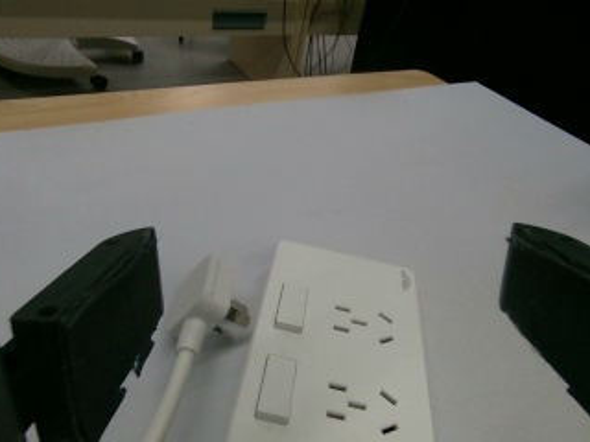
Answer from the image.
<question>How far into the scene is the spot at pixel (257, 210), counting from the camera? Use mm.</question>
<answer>296 millimetres</answer>
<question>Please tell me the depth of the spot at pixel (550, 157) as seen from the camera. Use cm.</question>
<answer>46.5 centimetres</answer>
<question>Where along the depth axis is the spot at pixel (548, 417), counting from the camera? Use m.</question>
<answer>0.213 metres</answer>
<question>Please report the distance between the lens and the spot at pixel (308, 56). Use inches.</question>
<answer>67.9 inches</answer>
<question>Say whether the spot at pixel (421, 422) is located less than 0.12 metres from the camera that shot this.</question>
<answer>No</answer>
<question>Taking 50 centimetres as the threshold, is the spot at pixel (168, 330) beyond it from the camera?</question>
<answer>No</answer>
